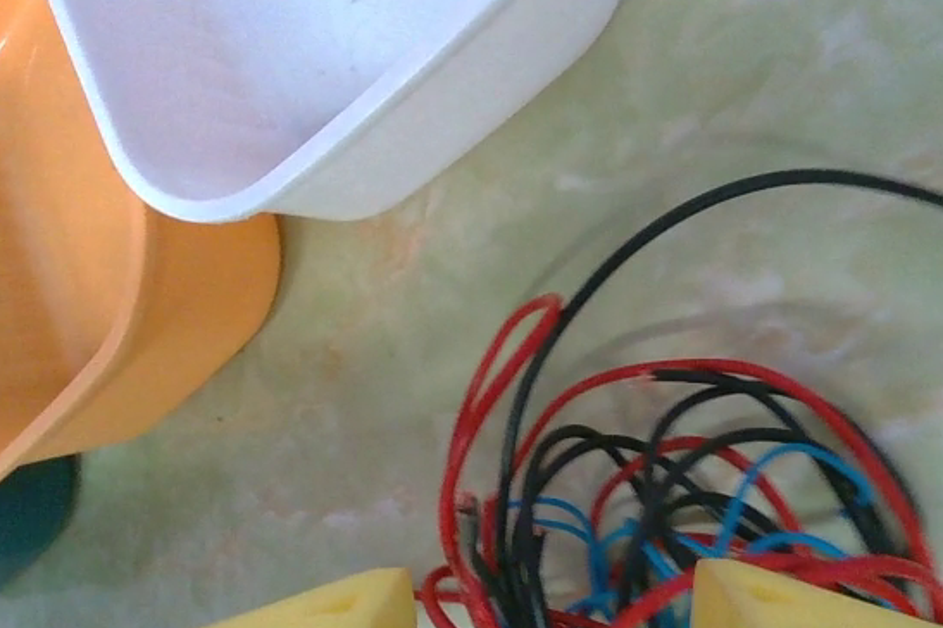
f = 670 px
How far are the gripper fingertips from the orange bin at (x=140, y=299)? Round it.
Answer:
about 16 centimetres
